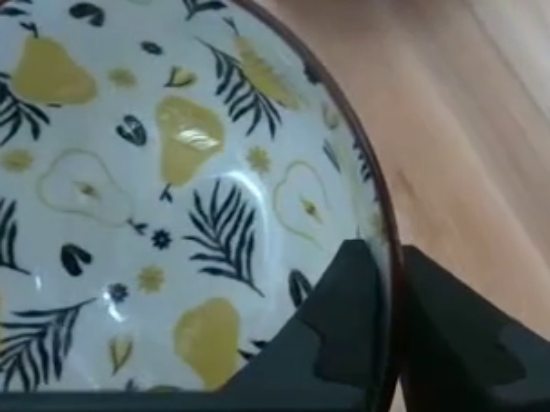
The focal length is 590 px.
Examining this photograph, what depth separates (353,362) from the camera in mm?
65

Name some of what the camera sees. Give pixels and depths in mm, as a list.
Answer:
- patterned bowl (135, 187): 152 mm

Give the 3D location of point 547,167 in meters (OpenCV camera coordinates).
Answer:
(0.115, -0.016, 0.240)

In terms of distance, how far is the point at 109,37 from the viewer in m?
0.133

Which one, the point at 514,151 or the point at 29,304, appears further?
the point at 514,151

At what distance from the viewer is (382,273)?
9.3cm

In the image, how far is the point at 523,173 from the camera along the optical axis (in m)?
0.243

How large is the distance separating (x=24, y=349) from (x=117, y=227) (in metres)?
0.035

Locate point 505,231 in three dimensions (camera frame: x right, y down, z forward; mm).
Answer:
(99, 11, 247)

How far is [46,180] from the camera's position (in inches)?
6.01

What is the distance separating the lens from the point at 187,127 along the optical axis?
144mm

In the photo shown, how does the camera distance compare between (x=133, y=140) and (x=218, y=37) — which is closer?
(x=218, y=37)

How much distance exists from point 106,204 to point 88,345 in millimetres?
35

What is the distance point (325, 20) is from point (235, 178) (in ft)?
0.521

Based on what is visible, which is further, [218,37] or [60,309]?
[60,309]

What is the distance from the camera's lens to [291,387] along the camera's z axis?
60 mm

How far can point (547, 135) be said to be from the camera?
24.0 cm
